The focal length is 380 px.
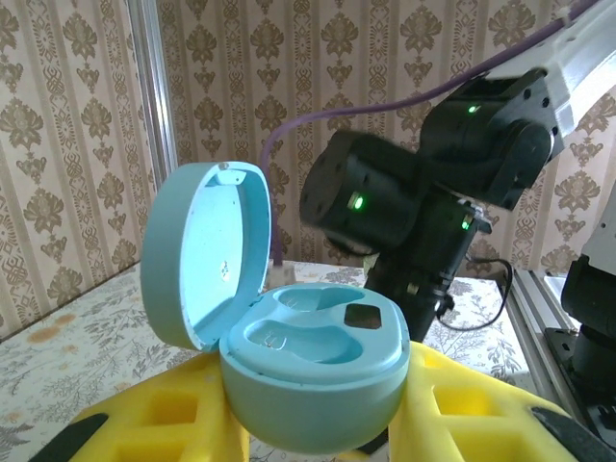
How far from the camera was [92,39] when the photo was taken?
2.173 ft

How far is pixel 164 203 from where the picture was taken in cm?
6.6

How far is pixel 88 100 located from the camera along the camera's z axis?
66.3 cm

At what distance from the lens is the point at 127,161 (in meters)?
0.76

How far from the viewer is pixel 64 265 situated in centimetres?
64.0

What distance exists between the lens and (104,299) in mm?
642

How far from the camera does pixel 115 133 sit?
727 millimetres

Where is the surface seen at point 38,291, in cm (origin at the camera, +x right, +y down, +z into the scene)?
(-43.8, 9.5, 59.5)

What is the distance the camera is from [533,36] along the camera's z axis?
0.893ft

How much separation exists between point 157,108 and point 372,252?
709 millimetres

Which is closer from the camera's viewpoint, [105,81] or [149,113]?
[105,81]

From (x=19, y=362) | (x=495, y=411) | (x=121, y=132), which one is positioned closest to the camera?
(x=495, y=411)

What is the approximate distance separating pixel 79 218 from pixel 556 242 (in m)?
0.86

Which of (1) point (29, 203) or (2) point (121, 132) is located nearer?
(1) point (29, 203)

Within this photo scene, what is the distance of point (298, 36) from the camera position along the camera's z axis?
693 millimetres

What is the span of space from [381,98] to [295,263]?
0.36m

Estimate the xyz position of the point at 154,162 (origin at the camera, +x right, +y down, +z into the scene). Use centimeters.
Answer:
(-34.9, -15.5, 83.2)

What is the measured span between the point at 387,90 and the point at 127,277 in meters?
0.61

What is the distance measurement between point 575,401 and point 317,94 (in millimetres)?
613

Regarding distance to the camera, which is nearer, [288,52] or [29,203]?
[29,203]

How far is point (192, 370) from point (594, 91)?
0.32 m

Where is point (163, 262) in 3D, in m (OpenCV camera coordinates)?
(-0.025, 0.005, 0.063)

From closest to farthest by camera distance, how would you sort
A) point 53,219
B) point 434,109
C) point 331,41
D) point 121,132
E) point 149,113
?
point 434,109, point 53,219, point 331,41, point 121,132, point 149,113
